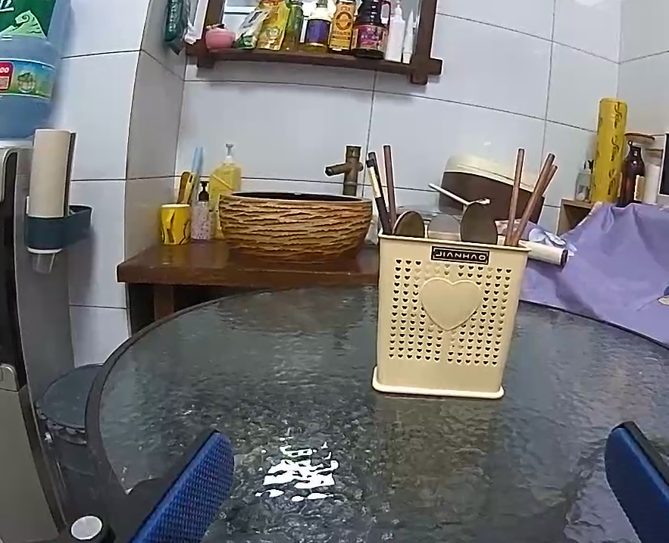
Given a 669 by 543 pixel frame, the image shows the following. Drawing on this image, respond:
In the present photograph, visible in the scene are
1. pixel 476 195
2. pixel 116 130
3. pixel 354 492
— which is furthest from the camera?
pixel 476 195

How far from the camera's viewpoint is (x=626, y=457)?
8.5 centimetres

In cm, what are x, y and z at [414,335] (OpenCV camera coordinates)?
(7.6, 6.2, 43.8)

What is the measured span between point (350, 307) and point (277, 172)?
0.77 metres

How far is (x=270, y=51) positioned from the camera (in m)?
1.24

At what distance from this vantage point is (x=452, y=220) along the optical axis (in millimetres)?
1068

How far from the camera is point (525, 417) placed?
0.40 metres

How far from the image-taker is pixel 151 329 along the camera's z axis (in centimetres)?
59.9

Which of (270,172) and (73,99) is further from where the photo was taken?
(270,172)

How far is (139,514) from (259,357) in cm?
45.6

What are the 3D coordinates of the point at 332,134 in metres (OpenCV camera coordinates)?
(-0.016, -0.421, 1.395)

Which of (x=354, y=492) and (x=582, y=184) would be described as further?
(x=582, y=184)

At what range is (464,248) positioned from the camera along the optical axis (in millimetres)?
410

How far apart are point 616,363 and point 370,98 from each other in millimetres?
1111

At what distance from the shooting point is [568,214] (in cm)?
145.7

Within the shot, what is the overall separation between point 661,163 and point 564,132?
0.42 m

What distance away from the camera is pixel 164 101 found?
3.882 feet

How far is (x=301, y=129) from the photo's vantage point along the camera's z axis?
4.544ft

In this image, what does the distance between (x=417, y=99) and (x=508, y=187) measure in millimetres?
424

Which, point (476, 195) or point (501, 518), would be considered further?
point (476, 195)

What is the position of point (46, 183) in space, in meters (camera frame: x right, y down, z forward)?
(-0.566, -0.172, 0.767)

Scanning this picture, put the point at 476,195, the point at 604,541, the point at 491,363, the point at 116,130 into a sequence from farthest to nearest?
the point at 476,195, the point at 116,130, the point at 491,363, the point at 604,541

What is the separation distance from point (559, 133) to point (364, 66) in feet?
2.34
